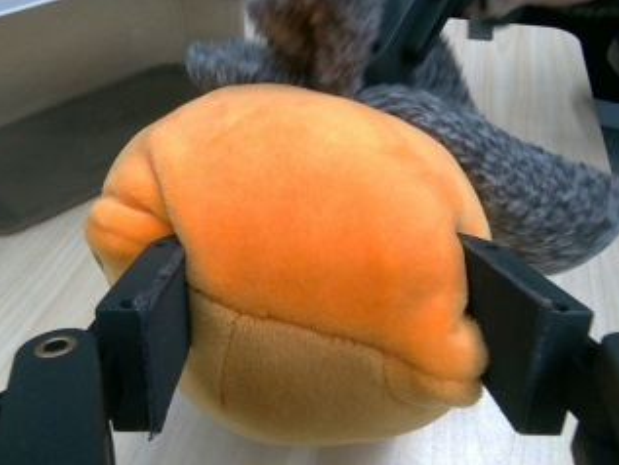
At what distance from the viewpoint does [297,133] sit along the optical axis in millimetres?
81

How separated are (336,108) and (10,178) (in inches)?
8.32

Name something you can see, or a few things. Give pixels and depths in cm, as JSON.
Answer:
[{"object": "orange plush ball", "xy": [299, 253], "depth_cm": 8.0}]

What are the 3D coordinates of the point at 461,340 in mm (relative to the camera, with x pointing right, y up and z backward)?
(28, -20, -80)

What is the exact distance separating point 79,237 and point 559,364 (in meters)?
0.25

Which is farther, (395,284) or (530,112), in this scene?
(530,112)

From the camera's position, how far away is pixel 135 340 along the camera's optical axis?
0.209ft

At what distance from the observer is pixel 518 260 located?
83mm

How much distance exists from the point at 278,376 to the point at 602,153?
295 mm

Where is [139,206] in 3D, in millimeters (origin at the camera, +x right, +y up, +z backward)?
(-37, 6, -89)

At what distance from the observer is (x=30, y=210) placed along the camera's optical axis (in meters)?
0.24

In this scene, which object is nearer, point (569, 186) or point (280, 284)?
point (280, 284)

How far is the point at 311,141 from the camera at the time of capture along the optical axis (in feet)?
0.26

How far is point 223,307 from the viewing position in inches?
3.32

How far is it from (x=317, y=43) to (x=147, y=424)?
88 millimetres

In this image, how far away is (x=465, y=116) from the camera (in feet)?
0.40

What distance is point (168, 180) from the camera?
3.31 inches

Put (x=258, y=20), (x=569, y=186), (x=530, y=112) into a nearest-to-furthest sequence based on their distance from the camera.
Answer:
(x=258, y=20) → (x=569, y=186) → (x=530, y=112)
